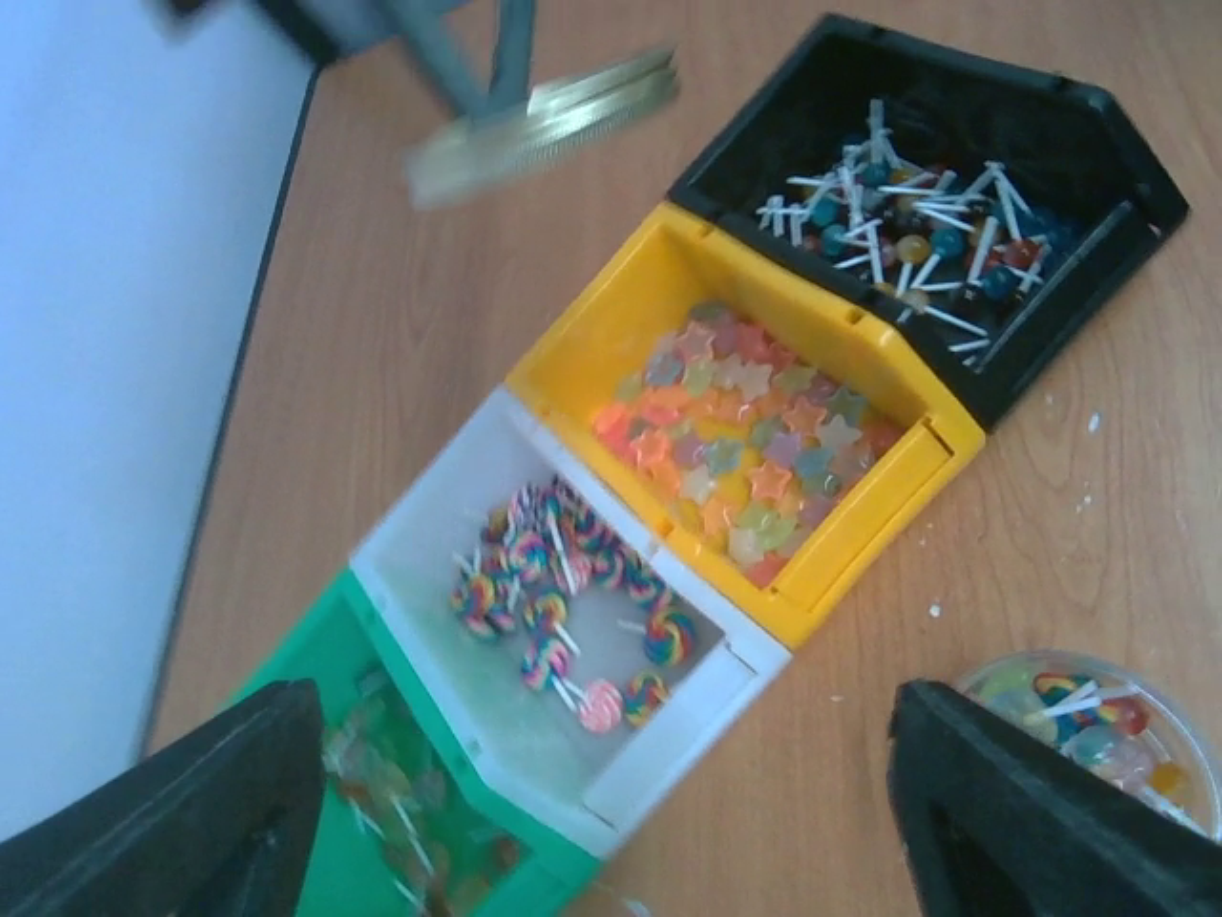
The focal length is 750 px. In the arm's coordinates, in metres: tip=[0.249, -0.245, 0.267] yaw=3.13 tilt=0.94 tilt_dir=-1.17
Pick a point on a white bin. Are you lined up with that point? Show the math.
White bin: at (673, 734)
Spot straight below the gripper: (910, 762)
Gap right in the picture ≈ -0.087 m
Gap up in the picture ≈ 0.012 m
Picture right, in the arm's axes = (cos(yaw), sin(yaw)) = (cos(3.13), sin(3.13)) = (-1.000, 0.012)
Picture up, in the arm's axes = (-sin(yaw), cos(yaw)) = (-0.012, -1.000)
Move = gap right × picture right + gap up × picture up = -0.087 × (-1.000, 0.012) + 0.012 × (-0.012, -1.000) = (0.087, -0.013) m
Goal = tip + move = (0.249, -0.245) + (0.087, -0.013) = (0.336, -0.258) m
Length of the move = √(0.087² + (-0.013)²) = 0.088 m
Lined up (within 0.02 m)? 0.088 ≥ 0.02, so no
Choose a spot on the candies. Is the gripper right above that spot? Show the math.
Candies: at (772, 484)
Spot straight below the gripper: (910, 762)
Gap right in the picture ≈ -0.044 m
Gap up in the picture ≈ 0.126 m
Picture right, in the arm's axes = (cos(yaw), sin(yaw)) = (cos(3.13), sin(3.13)) = (-1.000, 0.012)
Picture up, in the arm's axes = (-sin(yaw), cos(yaw)) = (-0.012, -1.000)
Move = gap right × picture right + gap up × picture up = -0.044 × (-1.000, 0.012) + 0.126 × (-0.012, -1.000) = (0.042, -0.127) m
Goal = tip + move = (0.249, -0.245) + (0.042, -0.127) = (0.291, -0.372) m
Length of the move = √(0.042² + (-0.127)²) = 0.134 m
Lined up (within 0.02 m)? 0.134 ≥ 0.02, so no
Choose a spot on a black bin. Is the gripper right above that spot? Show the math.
Black bin: at (1117, 161)
Spot straight below the gripper: (910, 762)
Gap right in the picture ≈ 0.117 m
Gap up in the picture ≈ 0.219 m
Picture right, in the arm's axes = (cos(yaw), sin(yaw)) = (cos(3.13), sin(3.13)) = (-1.000, 0.012)
Picture up, in the arm's axes = (-sin(yaw), cos(yaw)) = (-0.012, -1.000)
Move = gap right × picture right + gap up × picture up = 0.117 × (-1.000, 0.012) + 0.219 × (-0.012, -1.000) = (-0.120, -0.218) m
Goal = tip + move = (0.249, -0.245) + (-0.120, -0.218) = (0.129, -0.463) m
Length of the move = √((-0.120)² + (-0.218)²) = 0.249 m
Lined up (within 0.02 m)? 0.249 ≥ 0.02, so no
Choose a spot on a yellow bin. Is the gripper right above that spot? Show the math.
Yellow bin: at (583, 335)
Spot straight below the gripper: (910, 762)
Gap right in the picture ≈ -0.116 m
Gap up in the picture ≈ 0.199 m
Picture right, in the arm's axes = (cos(yaw), sin(yaw)) = (cos(3.13), sin(3.13)) = (-1.000, 0.012)
Picture up, in the arm's axes = (-sin(yaw), cos(yaw)) = (-0.012, -1.000)
Move = gap right × picture right + gap up × picture up = -0.116 × (-1.000, 0.012) + 0.199 × (-0.012, -1.000) = (0.114, -0.200) m
Goal = tip + move = (0.249, -0.245) + (0.114, -0.200) = (0.363, -0.445) m
Length of the move = √(0.114² + (-0.200)²) = 0.230 m
Lined up (within 0.02 m)? 0.230 ≥ 0.02, so no
